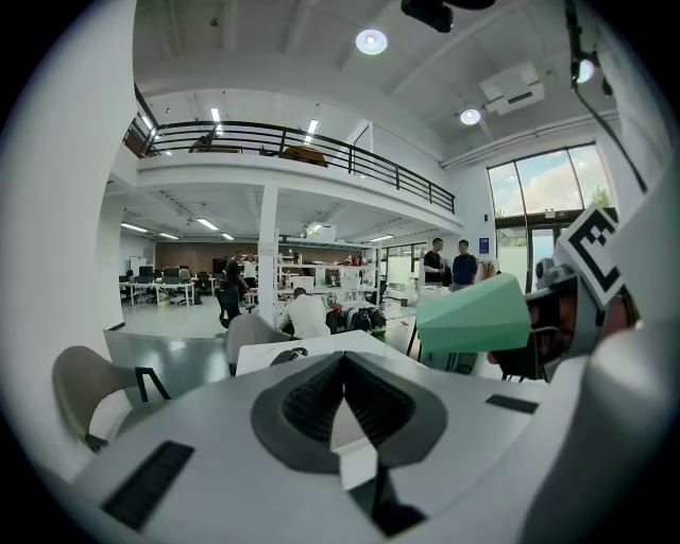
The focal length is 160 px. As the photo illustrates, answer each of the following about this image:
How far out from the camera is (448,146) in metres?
4.116

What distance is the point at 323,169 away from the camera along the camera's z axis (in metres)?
2.391

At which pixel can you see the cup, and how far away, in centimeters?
(474, 317), 10.4 centimeters

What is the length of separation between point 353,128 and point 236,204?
13.161ft

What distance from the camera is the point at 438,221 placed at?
12.415 ft

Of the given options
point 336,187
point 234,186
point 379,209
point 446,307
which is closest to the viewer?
point 446,307

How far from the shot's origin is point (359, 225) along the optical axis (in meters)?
4.886

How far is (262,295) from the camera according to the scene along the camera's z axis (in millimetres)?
2222

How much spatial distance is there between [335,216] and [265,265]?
2171 mm

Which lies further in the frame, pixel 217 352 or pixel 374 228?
pixel 374 228

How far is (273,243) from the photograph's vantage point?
2.250 meters

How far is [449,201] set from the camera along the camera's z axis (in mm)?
4406

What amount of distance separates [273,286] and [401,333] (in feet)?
7.963

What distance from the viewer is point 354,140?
3.953m

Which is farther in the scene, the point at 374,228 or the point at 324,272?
the point at 324,272

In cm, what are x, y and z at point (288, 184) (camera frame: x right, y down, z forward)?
(-80.5, -138.6, 226.7)

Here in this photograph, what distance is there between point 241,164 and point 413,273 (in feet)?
19.876

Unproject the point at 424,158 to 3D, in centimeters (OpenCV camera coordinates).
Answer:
(259.7, -350.4, 399.0)
